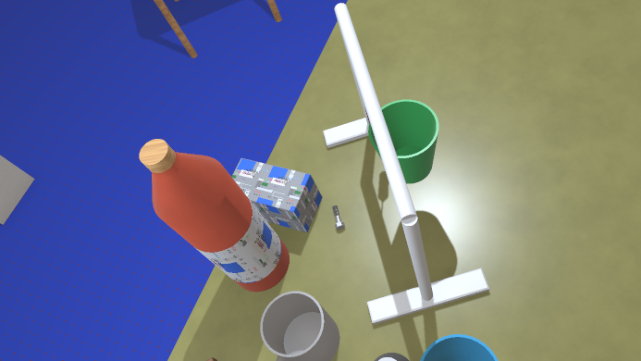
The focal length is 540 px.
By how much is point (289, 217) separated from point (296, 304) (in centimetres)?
12.7

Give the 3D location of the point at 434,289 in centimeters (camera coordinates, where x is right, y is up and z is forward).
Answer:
(15.1, -14.4, 70.5)

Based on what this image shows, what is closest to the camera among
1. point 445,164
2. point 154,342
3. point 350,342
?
point 350,342

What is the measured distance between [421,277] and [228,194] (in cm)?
23.9

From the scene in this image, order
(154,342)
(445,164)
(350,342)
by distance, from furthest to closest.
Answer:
1. (154,342)
2. (445,164)
3. (350,342)

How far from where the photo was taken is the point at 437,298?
698 millimetres

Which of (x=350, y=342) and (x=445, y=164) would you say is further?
(x=445, y=164)

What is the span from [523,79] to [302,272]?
1.517 feet

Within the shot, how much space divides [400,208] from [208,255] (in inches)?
10.83

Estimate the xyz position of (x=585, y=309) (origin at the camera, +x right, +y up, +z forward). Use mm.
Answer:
(334, -163, 656)

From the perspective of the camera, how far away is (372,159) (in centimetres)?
83.9

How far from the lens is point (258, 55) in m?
2.19

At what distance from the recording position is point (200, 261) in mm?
1795

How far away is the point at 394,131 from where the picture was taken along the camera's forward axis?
2.246 ft

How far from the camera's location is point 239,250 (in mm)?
660

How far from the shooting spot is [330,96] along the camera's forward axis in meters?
0.92

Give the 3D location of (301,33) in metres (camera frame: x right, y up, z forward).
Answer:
(-0.077, 0.591, 2.193)

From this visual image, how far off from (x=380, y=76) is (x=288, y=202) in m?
0.30

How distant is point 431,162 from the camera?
2.167 ft

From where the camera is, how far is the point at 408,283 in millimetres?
729

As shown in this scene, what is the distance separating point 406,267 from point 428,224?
72 mm

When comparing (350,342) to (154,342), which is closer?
(350,342)
